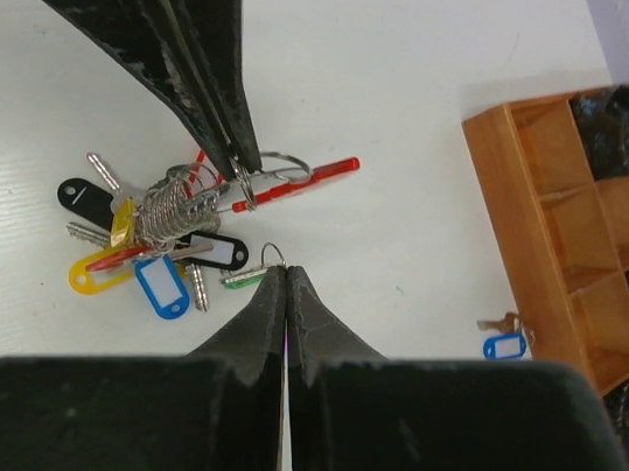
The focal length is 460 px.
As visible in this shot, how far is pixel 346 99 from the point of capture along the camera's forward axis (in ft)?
1.204

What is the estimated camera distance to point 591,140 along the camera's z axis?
0.417 meters

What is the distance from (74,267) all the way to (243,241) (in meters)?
0.106

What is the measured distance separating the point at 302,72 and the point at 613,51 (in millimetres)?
428

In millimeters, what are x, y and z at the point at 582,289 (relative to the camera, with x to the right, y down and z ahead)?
(226, 46, 394)

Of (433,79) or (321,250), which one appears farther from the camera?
(433,79)

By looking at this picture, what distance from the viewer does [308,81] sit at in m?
0.353

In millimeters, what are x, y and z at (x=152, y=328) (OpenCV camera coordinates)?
(-99, 57, 275)

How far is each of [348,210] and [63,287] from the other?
20.3 cm

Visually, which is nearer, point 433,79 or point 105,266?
point 105,266

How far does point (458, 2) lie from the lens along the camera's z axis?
446 millimetres

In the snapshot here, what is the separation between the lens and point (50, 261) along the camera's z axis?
10.01 inches

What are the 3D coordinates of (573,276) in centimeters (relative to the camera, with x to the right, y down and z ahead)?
(24.1, 3.8, 43.4)

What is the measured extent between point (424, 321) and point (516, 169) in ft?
0.487

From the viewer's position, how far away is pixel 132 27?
0.091 metres

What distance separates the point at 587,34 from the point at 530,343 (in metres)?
0.380

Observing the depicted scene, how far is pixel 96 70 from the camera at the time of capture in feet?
0.916

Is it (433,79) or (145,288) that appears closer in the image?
(145,288)

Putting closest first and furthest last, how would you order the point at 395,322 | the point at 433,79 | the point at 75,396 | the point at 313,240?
the point at 75,396 < the point at 313,240 < the point at 395,322 < the point at 433,79

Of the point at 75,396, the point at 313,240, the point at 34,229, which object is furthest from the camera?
the point at 313,240

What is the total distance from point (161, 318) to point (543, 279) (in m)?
0.308

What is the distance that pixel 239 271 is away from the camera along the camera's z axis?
30.6 centimetres

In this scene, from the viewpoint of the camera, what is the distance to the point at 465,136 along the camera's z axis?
0.424 meters
